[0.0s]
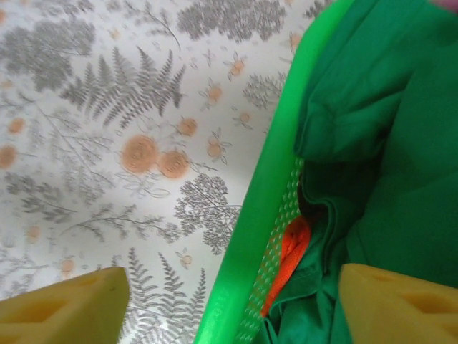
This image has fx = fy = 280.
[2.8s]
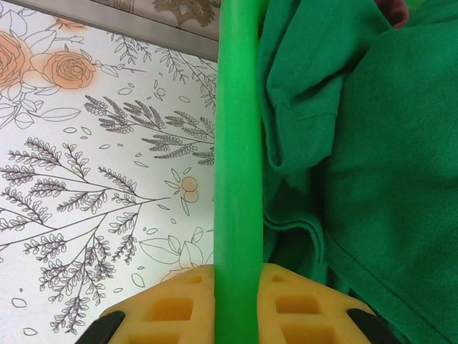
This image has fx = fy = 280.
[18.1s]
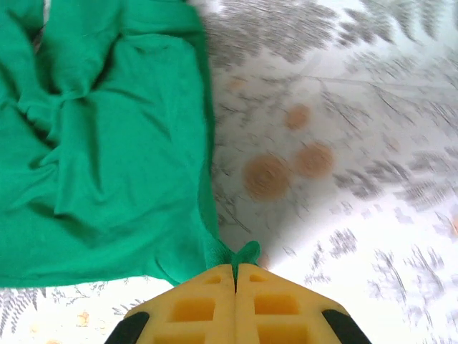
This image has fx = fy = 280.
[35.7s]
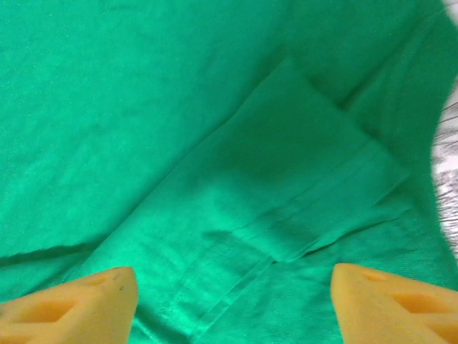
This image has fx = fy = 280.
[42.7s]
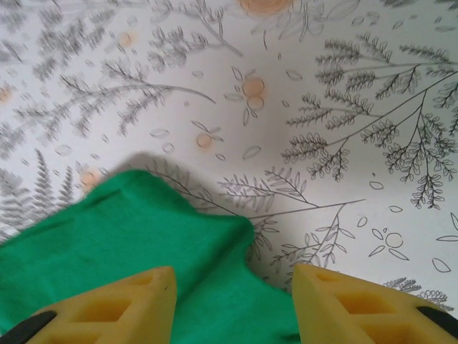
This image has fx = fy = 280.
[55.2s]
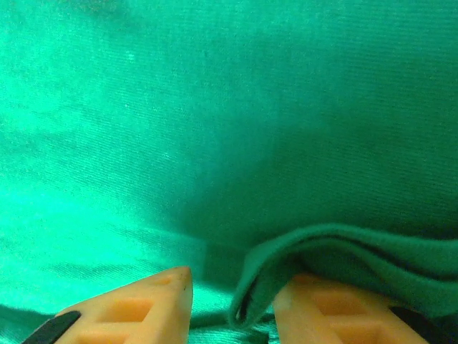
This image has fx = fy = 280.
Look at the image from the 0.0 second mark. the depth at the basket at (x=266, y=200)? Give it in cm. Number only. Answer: 14.8
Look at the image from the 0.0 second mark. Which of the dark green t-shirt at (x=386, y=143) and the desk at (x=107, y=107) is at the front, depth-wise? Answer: dark green t-shirt
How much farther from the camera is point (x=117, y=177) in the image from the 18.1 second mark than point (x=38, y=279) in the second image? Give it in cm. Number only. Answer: 14.1
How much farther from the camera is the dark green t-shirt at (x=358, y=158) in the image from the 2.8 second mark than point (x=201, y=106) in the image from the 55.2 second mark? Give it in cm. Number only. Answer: 2.6
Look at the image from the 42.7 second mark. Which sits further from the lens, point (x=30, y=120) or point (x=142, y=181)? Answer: point (x=30, y=120)
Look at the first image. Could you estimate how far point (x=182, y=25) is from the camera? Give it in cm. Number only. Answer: 31.0
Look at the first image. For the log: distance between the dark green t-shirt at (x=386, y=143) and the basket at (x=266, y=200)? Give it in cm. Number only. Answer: 7.2
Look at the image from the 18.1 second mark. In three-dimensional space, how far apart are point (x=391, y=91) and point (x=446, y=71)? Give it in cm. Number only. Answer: 3.5
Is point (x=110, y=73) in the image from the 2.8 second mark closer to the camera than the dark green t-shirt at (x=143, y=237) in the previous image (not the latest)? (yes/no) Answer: no
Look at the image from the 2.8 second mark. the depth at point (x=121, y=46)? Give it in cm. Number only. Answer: 19.1
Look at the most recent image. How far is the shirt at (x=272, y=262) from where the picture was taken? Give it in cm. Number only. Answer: 7.1
